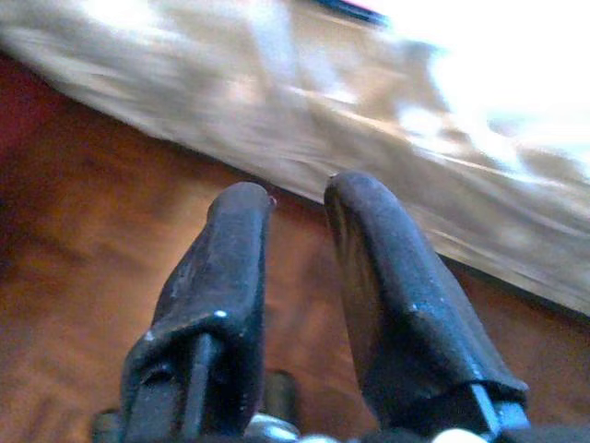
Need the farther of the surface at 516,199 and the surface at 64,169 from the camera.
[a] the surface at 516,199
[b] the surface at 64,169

b

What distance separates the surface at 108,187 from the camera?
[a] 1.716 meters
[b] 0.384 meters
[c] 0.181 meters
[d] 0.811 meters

d

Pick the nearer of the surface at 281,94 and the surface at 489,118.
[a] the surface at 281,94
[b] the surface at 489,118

b

